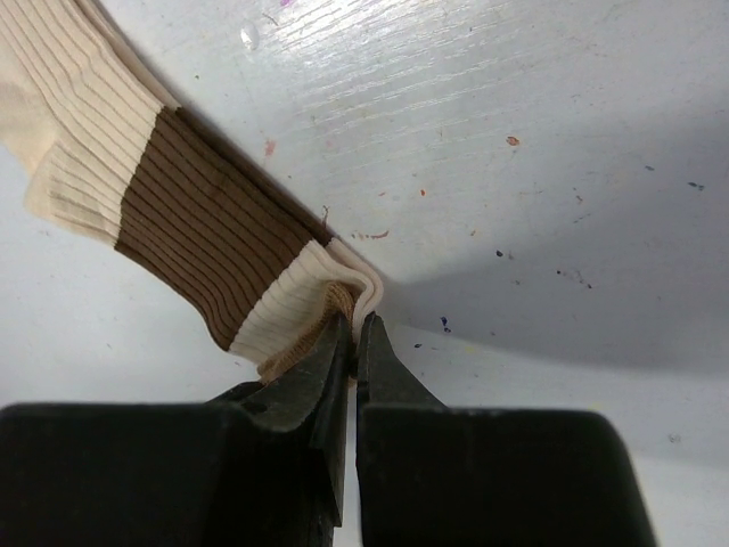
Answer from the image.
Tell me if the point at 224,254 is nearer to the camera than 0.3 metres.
yes

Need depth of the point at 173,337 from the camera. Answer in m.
0.226

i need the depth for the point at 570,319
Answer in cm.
12.6

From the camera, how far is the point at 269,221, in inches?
5.8

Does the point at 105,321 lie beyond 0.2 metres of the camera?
yes

